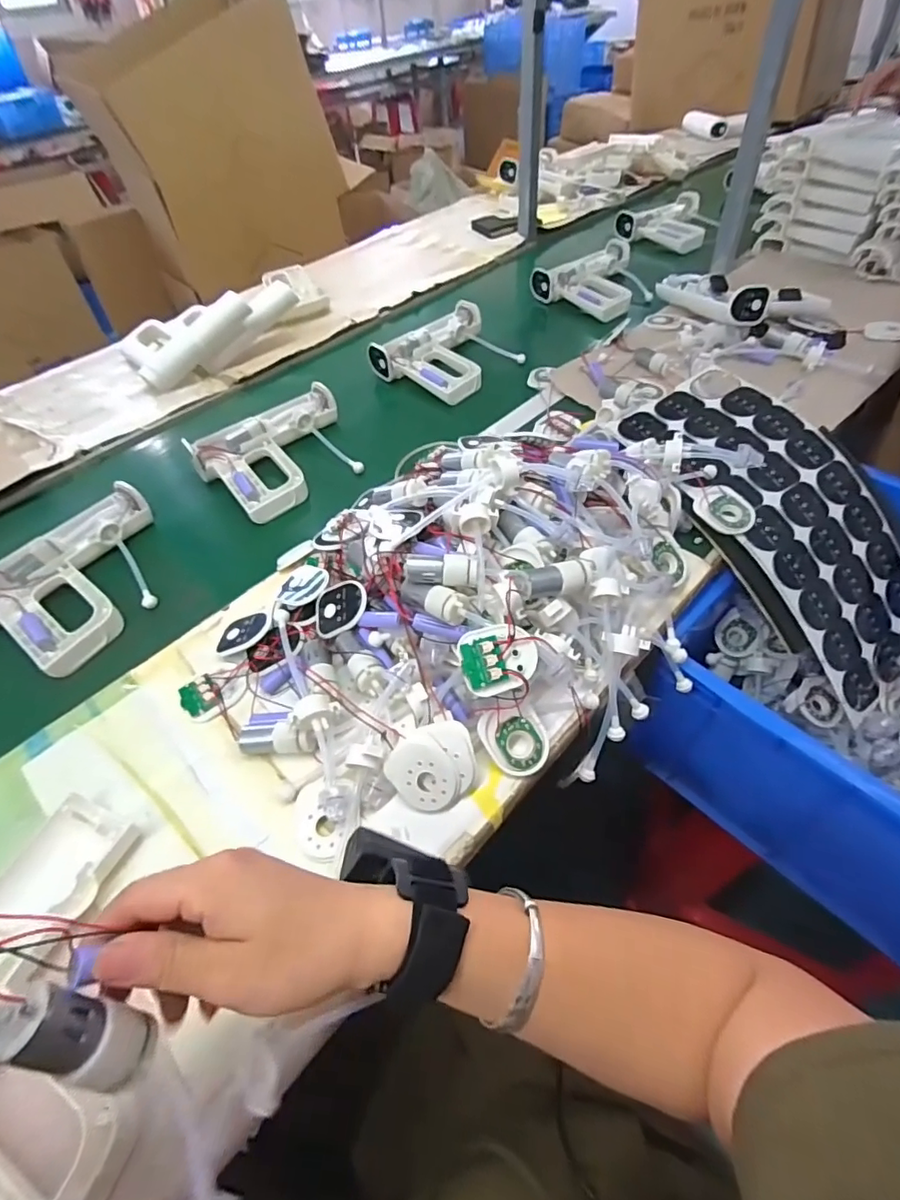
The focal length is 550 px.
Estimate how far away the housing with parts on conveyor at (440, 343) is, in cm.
89.2
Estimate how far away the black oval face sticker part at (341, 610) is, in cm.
51.1
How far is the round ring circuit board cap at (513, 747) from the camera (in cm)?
44.6
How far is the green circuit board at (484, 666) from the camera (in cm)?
41.5
